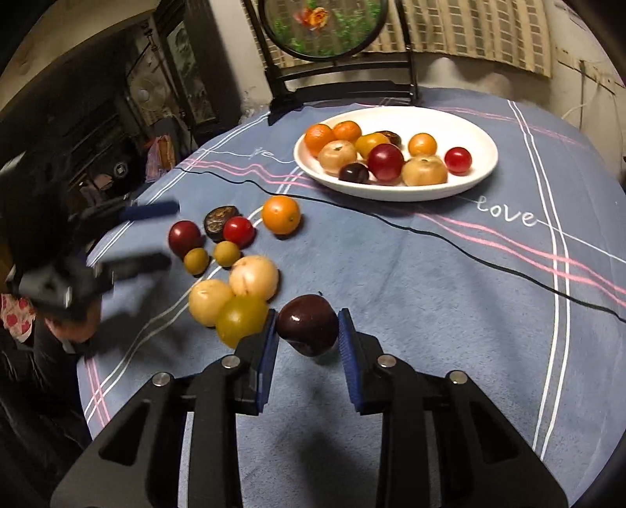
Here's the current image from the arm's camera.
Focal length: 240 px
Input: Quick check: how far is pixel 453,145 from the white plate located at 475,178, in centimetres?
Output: 12.3
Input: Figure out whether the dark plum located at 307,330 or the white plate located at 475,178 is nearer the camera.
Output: dark plum
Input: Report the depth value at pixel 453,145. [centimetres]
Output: 25.3
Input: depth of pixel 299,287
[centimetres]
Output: 18.9
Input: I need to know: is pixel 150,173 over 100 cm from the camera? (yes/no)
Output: yes
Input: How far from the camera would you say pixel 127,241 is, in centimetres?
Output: 34.2
